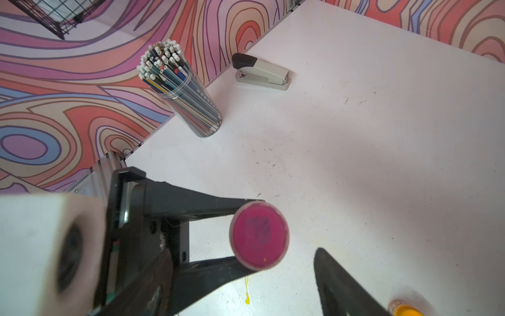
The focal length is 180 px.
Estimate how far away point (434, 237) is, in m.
0.252
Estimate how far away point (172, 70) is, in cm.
29.5
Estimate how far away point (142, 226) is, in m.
0.110
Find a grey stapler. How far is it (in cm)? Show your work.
Pixel: (258, 73)
Endpoints: (233, 66), (289, 77)
Size in pixels = sqrt((289 - 233)^2 + (77 - 66)^2) = 57 px
Physical size: about 14.4 cm
Distance from the camera = focal length * physical size / size in pixels = 180 * 14.4 / 57 = 45.5 cm
